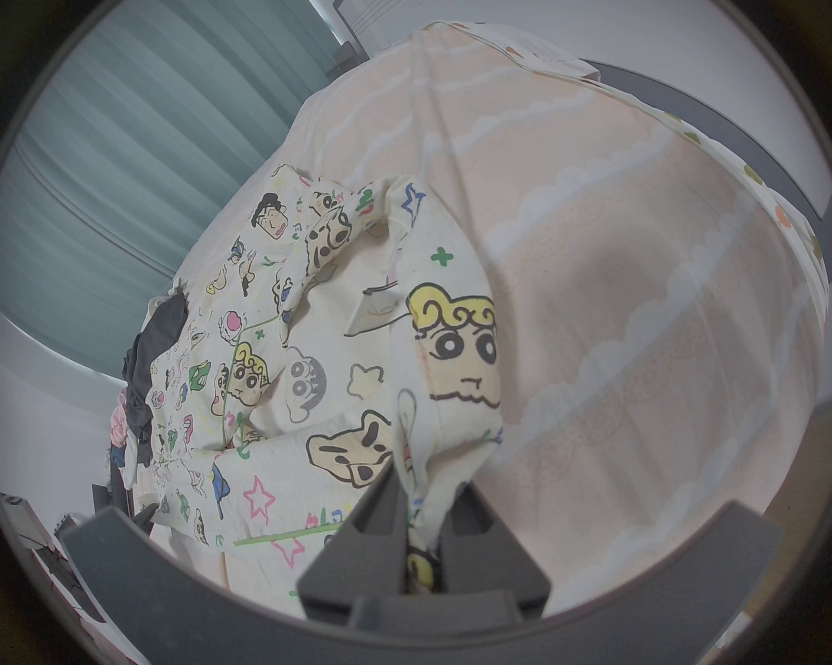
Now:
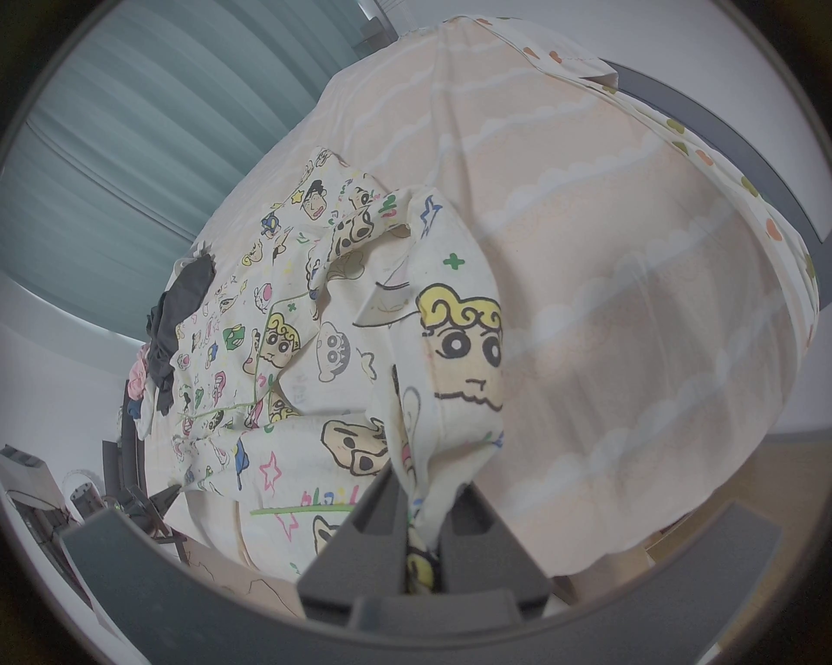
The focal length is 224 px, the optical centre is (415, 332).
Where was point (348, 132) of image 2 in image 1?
[318, 148]
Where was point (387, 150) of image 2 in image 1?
[362, 161]
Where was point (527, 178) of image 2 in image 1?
[540, 178]
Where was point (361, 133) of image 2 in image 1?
[333, 147]
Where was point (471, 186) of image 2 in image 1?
[471, 193]
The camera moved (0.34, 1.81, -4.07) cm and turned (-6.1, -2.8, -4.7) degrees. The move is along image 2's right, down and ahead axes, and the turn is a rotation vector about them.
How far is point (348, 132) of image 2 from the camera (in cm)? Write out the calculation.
In image 1: (318, 148)
Lens distortion: too large to triangulate
Estimated depth ≈ 21.7 cm
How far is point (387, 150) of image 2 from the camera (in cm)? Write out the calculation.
In image 1: (362, 161)
Lens distortion: too large to triangulate
Estimated depth ≈ 18.7 cm
